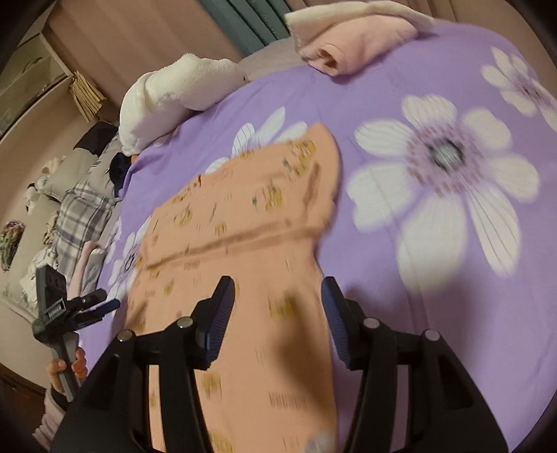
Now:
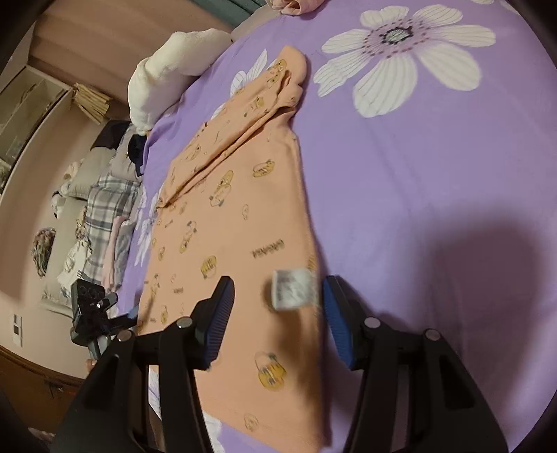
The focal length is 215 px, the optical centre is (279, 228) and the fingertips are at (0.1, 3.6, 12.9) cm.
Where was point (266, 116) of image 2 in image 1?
[288, 231]
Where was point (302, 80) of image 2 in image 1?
[336, 191]
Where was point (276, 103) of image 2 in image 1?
[305, 220]
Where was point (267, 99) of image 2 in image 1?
[289, 200]
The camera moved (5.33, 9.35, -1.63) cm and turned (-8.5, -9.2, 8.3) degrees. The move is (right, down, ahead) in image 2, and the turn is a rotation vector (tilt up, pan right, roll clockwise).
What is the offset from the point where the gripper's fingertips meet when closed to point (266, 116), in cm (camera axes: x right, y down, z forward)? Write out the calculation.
Match in image 1: (288, 231)
Lens distortion: too large to triangulate
Depth by eye ≈ 21.9 cm
Right of the camera ≈ -1.5 cm
Down from the camera ≈ -12.6 cm
Offset = (right, down, depth) − fingertips = (-1.5, -12.6, 21.9) − (0.1, 3.6, 12.9) = (-1.6, -16.2, 9.0) cm
Would the fingertips close on that exact spot? no
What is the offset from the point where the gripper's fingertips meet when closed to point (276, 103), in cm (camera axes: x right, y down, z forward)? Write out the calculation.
Match in image 1: (305, 220)
Lens distortion: too large to triangulate
Depth by eye ≈ 21.1 cm
Right of the camera ≈ -0.4 cm
Down from the camera ≈ -14.0 cm
Offset = (right, down, depth) − fingertips = (-0.4, -14.0, 21.1) − (0.1, 3.6, 12.9) = (-0.5, -17.6, 8.2) cm
Would the fingertips close on that exact spot? no
